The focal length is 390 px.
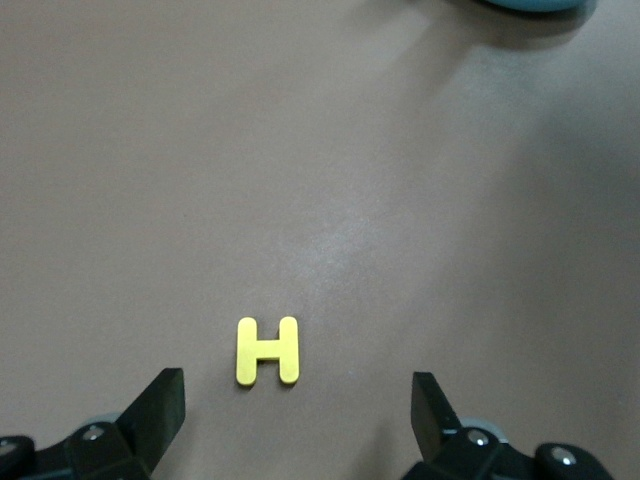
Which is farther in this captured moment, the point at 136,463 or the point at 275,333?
the point at 275,333

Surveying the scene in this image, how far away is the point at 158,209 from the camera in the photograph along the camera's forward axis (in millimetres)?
219

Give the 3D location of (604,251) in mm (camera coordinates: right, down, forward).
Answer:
(184, 5, 251)

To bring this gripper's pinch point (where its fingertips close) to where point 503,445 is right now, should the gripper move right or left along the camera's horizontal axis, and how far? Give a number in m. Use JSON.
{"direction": "right", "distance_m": 0.059}

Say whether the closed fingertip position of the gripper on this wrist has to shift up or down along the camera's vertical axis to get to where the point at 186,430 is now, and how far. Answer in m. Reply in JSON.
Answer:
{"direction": "down", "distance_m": 0.022}

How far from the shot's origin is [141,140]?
0.237 metres

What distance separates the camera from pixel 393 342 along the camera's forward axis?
206mm

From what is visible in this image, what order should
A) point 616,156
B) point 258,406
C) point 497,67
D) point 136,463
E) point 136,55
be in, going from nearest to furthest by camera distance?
point 136,463 < point 258,406 < point 136,55 < point 616,156 < point 497,67

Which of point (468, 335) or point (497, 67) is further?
point (497, 67)

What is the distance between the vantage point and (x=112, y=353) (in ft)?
0.605

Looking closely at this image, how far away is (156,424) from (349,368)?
98 mm

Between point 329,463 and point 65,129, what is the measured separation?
240mm

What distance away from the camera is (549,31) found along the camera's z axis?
1.125 feet

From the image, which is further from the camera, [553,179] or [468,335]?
[553,179]

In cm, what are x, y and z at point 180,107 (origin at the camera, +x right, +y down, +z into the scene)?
(-9.3, -8.9, 25.2)

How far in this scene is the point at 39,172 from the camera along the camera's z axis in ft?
0.717

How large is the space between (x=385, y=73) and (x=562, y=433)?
257 millimetres

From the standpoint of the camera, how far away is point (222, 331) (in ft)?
0.642

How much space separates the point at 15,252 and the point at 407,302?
0.684 feet

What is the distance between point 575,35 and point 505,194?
206mm

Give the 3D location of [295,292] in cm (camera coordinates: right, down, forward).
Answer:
(-1.5, 2.6, 21.0)

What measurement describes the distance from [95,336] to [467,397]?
18.8cm

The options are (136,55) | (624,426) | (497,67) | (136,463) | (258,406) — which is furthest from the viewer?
(497,67)

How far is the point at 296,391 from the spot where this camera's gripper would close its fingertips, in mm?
26

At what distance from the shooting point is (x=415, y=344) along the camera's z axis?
20.7 centimetres

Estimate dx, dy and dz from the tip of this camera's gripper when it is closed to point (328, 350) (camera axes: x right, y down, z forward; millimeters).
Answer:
(13, -8, 35)

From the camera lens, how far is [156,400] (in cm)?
12.6
